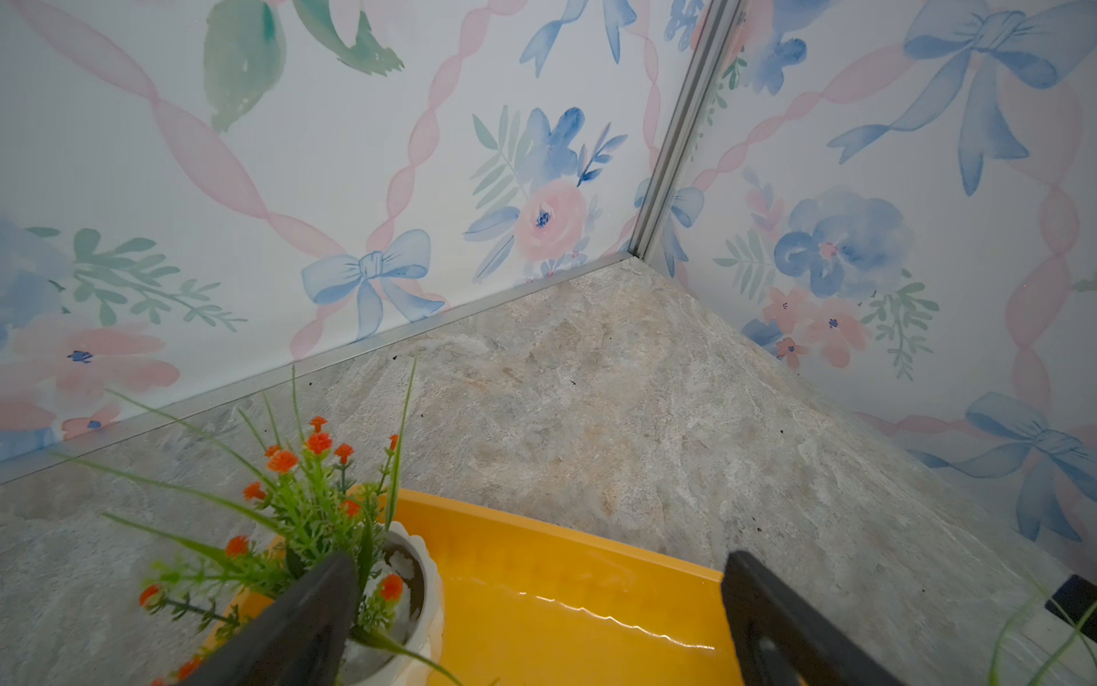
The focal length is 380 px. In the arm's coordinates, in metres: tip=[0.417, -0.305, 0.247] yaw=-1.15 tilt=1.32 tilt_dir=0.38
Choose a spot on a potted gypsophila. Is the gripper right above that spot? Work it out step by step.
Potted gypsophila: at (325, 515)
Where the gripper would land: below the image
Gap right in the image ≈ -0.090 m
Gap up in the image ≈ 0.050 m
Image right, in the arm's axes = (cos(yaw), sin(yaw)) = (cos(-1.15), sin(-1.15)) = (0.408, -0.913)
Image up, in the arm's axes = (-sin(yaw), cos(yaw)) = (0.913, 0.408)
Move = gap right * image right + gap up * image up = -0.090 * (0.408, -0.913) + 0.050 * (0.913, 0.408) = (0.009, 0.103) m
New position = tip + move = (0.417, -0.305) + (0.009, 0.103) = (0.426, -0.202) m
Length of the move = sqrt(0.009^2 + 0.103^2) = 0.103 m
Lined up (within 0.02 m)? 0.103 >= 0.02, so no
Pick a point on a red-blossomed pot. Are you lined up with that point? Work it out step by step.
Red-blossomed pot: at (413, 558)
Where the gripper would land: below the image
Gap right in the image ≈ -0.055 m
Gap up in the image ≈ 0.056 m
Image right, in the arm's axes = (cos(yaw), sin(yaw)) = (cos(-1.15), sin(-1.15)) = (0.408, -0.913)
Image up, in the arm's axes = (-sin(yaw), cos(yaw)) = (0.913, 0.408)
Move = gap right * image right + gap up * image up = -0.055 * (0.408, -0.913) + 0.056 * (0.913, 0.408) = (0.029, 0.073) m
New position = tip + move = (0.417, -0.305) + (0.029, 0.073) = (0.446, -0.232) m
Length of the move = sqrt(0.029^2 + 0.073^2) = 0.079 m
Lined up (within 0.02 m)? 0.079 >= 0.02, so no
